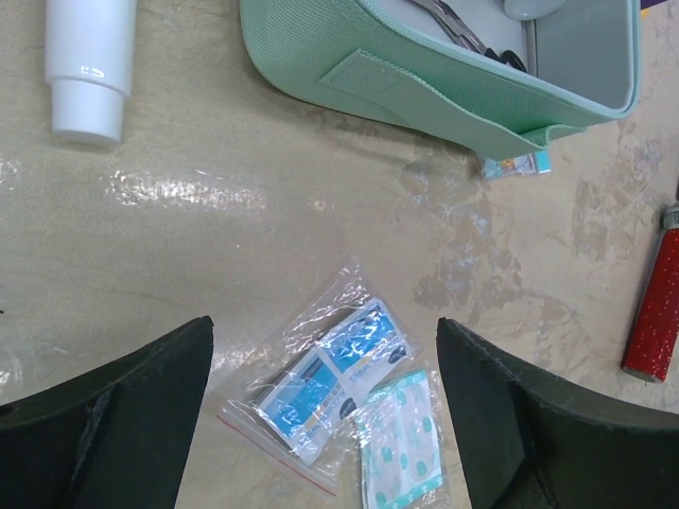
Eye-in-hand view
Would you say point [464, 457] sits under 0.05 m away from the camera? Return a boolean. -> False
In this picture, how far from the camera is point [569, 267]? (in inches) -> The camera is 16.1 in from point [569, 267].
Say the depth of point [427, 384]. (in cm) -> Estimated at 30.3 cm.
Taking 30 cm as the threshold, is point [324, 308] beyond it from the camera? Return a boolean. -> False
